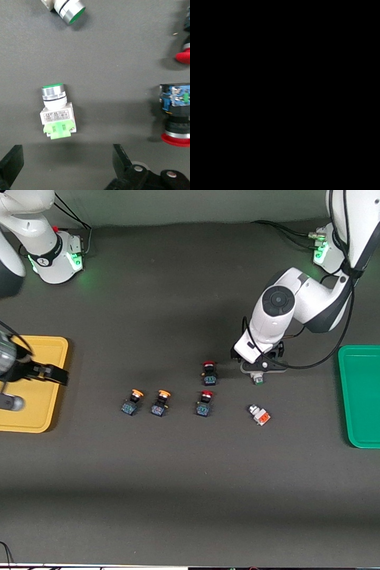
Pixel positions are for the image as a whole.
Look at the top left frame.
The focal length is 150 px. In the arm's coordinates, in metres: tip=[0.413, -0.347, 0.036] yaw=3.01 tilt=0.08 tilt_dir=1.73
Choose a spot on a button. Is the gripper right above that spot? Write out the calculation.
Button: pixel (57, 115)
Spot straight below the gripper: (69, 136)
Offset right in the picture ≈ -0.012 m
Offset up in the picture ≈ 0.039 m
Picture right, in the arm's axes = (cos(yaw), sin(yaw)) = (cos(3.01), sin(3.01)) = (-0.991, 0.131)
Picture up, in the arm's axes = (-sin(yaw), cos(yaw)) = (-0.131, -0.991)
Move = offset right × picture right + offset up × picture up = -0.012 × (-0.991, 0.131) + 0.039 × (-0.131, -0.991) = (0.007, -0.040) m
Target = tip + move = (0.413, -0.347) + (0.007, -0.040) = (0.420, -0.387) m
Length of the move = √(0.007² + (-0.040)²) = 0.041 m
Lined up (within 0.02 m)? 0.041 ≥ 0.02, so no
